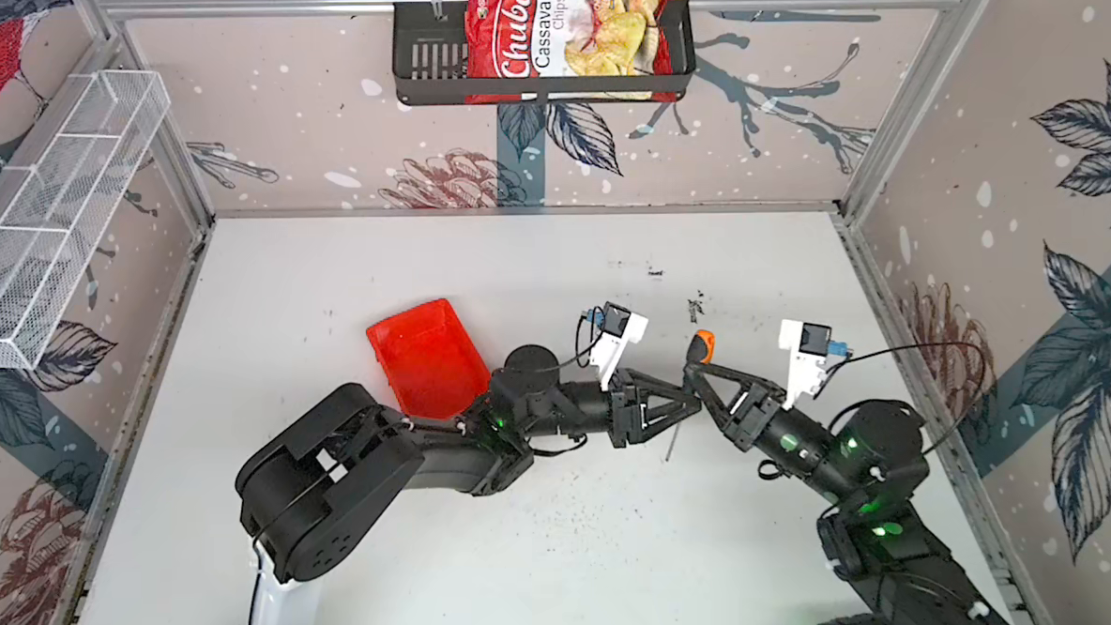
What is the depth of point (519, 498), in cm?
89.9
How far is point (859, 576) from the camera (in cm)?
60.7
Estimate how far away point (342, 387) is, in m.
0.554
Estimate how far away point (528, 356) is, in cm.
69.6
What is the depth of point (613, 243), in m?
1.234
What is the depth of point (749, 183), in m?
1.239
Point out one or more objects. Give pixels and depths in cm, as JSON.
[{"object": "white wire mesh shelf", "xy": [63, 193], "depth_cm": 82.7}]
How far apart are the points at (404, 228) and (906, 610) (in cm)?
93.0
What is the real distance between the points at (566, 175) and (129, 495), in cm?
84.1
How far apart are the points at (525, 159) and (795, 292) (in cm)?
50.5
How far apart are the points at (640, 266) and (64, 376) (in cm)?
86.8
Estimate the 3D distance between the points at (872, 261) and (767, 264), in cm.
21.7
